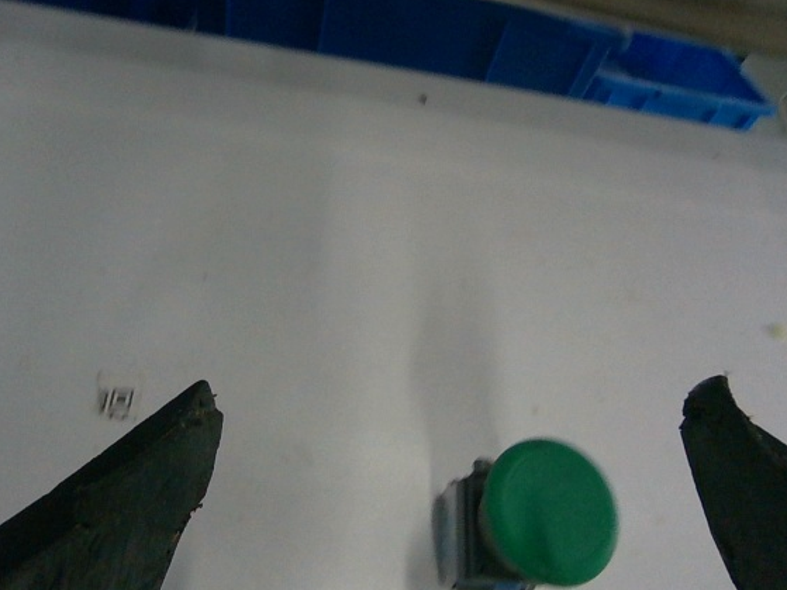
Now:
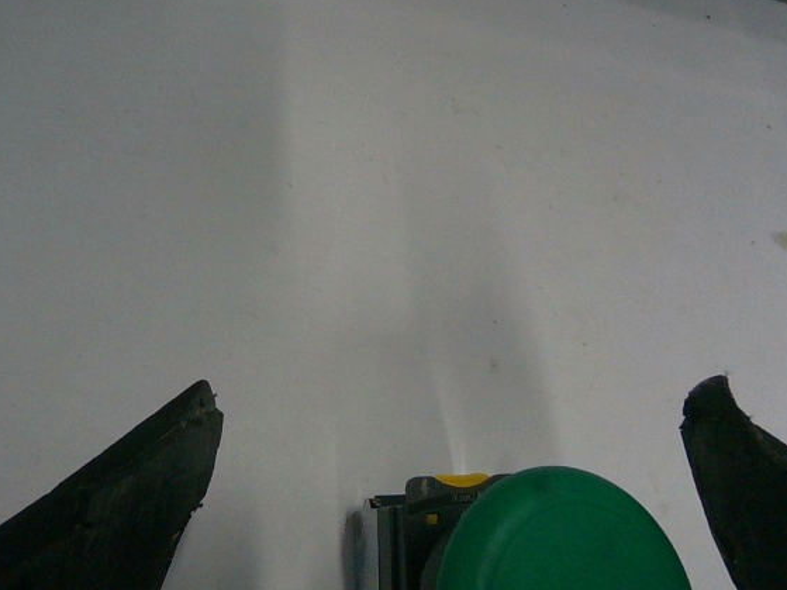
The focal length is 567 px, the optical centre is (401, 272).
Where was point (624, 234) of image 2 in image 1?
[637, 323]
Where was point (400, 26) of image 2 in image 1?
[477, 178]
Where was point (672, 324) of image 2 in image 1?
[671, 388]
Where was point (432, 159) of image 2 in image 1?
[498, 270]
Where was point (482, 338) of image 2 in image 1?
[529, 390]
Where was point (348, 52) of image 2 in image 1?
[442, 199]
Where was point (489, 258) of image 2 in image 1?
[535, 337]
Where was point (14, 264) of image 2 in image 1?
[252, 332]
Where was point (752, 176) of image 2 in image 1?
[748, 280]
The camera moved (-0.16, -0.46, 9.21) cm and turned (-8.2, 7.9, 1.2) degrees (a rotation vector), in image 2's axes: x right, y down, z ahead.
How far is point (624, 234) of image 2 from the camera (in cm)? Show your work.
Match in image 1: (637, 323)
Lens distortion: small
With the camera's turn undone = (637, 323) rotated by (8.2, -7.9, -1.2) degrees = (549, 237)
Disparity in x = 549 − 624 = -75 px
Pixels from centre = 549 − 401 = 148 px
Depth = (focal length × move right − pixels from centre × move ahead) ÷ disparity = (567 × (-0.16) − 148 × 9.21) ÷ (-75) = (-90.72 − 1363.08) ÷ (-75) = -1453.8 ÷ (-75) = 19.4 cm
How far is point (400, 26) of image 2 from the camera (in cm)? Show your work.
Match in image 1: (477, 178)
Lens distortion: small
With the camera's turn undone = (477, 178) rotated by (8.2, -7.9, -1.2) degrees = (397, 92)
Disparity in y = 92 − 26 = 66 px
Pixels from centre = 92 − 272 = -180 px
Depth = (focal length × move down − pixels from centre × move ahead) ÷ disparity = (567 × (-0.46) − (-180) × 9.21) ÷ 66 = (-260.82 − (-1657.8)) ÷ 66 = 1396.98 ÷ 66 = 21.2 cm
